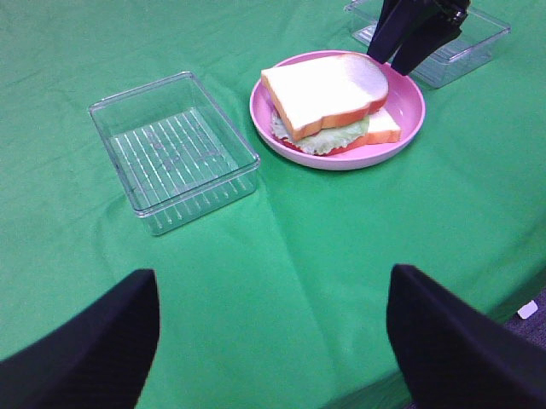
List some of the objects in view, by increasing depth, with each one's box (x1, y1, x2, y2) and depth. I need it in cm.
1. sandwich: [261, 53, 401, 155], 47.8 cm
2. pink plate: [250, 50, 426, 170], 52.7 cm

